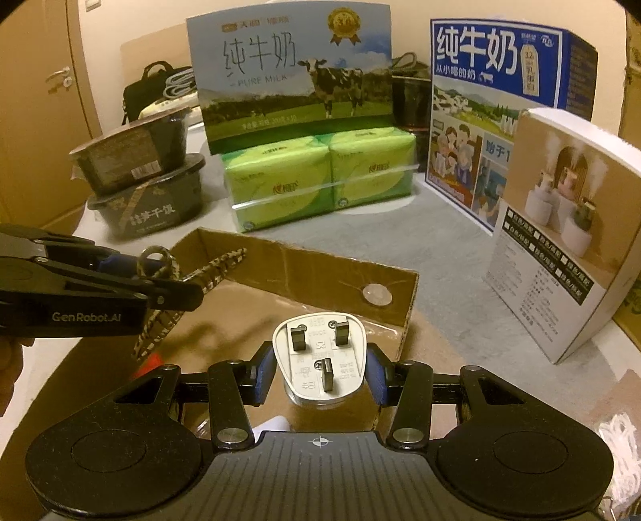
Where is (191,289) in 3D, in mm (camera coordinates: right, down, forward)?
(-77, 7, 172)

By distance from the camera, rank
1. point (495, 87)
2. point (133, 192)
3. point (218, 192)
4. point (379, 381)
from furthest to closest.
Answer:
point (218, 192) → point (133, 192) → point (495, 87) → point (379, 381)

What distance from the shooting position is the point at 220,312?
0.275 metres

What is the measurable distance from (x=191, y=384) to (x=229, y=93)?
0.357m

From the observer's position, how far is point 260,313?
0.272m

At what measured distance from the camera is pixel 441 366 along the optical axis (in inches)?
8.60

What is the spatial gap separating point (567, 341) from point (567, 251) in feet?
0.248

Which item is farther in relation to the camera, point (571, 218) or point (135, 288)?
point (571, 218)

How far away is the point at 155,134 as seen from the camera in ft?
1.074

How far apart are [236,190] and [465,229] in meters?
0.289

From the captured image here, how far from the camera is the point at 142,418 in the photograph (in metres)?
0.057

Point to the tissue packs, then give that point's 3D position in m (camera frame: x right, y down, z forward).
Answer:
[321,176], at (0.004, -0.127, 0.360)

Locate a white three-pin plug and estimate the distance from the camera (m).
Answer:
(321, 353), 0.133 m

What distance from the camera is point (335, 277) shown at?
0.243 m

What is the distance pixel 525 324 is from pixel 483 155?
21.6 cm

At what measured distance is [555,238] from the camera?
0.180 m

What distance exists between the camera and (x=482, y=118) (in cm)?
29.1

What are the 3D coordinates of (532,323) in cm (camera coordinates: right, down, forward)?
(19.5, 4.1, 22.2)

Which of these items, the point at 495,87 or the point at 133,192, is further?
the point at 133,192
